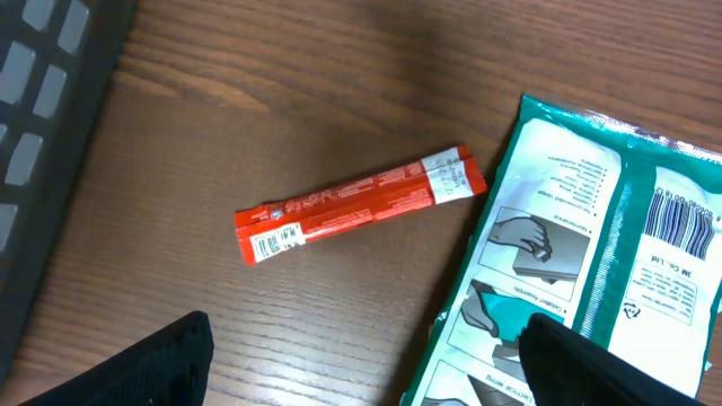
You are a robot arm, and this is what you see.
If you packed items into a bag while scanning the picture left to right, would the barcode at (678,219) go in after the packet at (295,221)?
Answer: Yes.
As a shutter curtain closes across the frame starting from the right, which is hidden last, the packet at (295,221) or the barcode?
Answer: The packet.
